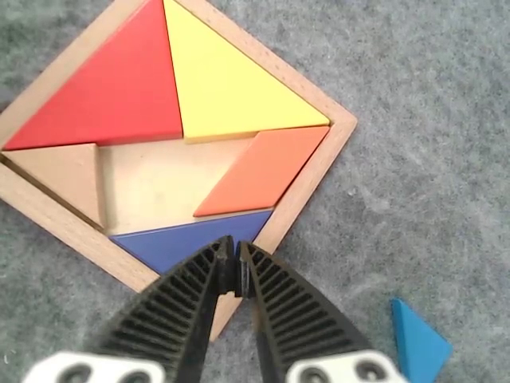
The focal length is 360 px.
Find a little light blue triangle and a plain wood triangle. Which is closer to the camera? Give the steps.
Little light blue triangle: pixel (415, 343), depth ≈ 16.8 cm
Plain wood triangle: pixel (68, 175), depth ≈ 14.3 cm
Compare the depths: 14.3 < 16.8
Closer to the camera: plain wood triangle
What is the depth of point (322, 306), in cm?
9.4
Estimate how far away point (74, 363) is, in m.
0.069
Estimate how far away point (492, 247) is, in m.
0.192
